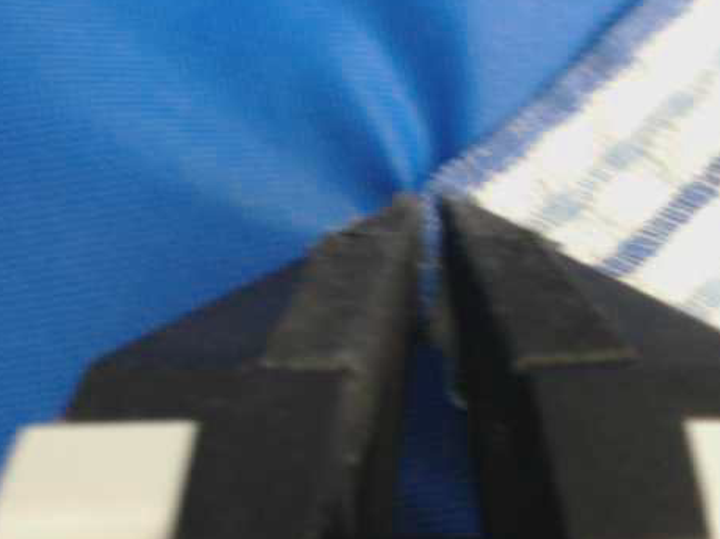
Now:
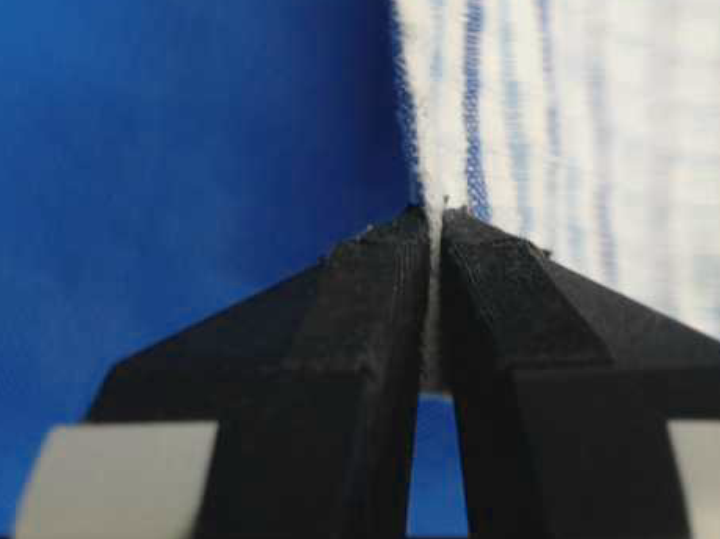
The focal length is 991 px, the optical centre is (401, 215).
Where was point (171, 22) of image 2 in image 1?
out of view
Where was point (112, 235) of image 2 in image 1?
out of view
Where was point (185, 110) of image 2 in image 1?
out of view
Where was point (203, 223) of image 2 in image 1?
out of view
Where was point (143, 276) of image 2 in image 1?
out of view
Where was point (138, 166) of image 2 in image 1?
out of view
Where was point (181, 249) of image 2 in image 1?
out of view
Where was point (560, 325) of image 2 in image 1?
on the gripper
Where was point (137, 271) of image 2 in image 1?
out of view
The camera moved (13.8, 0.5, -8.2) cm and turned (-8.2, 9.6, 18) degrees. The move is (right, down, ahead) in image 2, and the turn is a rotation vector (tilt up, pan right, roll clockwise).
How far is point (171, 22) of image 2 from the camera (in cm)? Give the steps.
In image 1: out of view, so can't triangulate
Depth ≈ 24.2 cm
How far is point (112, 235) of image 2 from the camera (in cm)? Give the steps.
In image 1: out of view, so can't triangulate
Depth ≈ 24.0 cm
